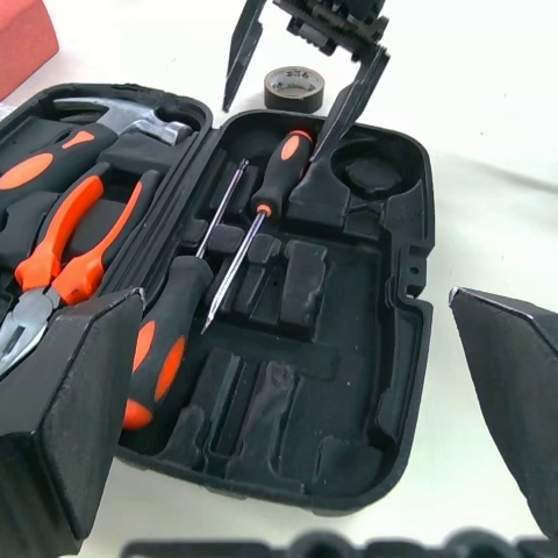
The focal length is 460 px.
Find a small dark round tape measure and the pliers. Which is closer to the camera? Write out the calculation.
Small dark round tape measure: at (293, 87), depth ≈ 37.1 cm
Pliers: at (48, 284), depth ≈ 22.8 cm
Depths: 22.8 < 37.1
Closer to the camera: pliers
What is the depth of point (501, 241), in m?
0.276
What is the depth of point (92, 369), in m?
0.073
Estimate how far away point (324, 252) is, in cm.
24.1
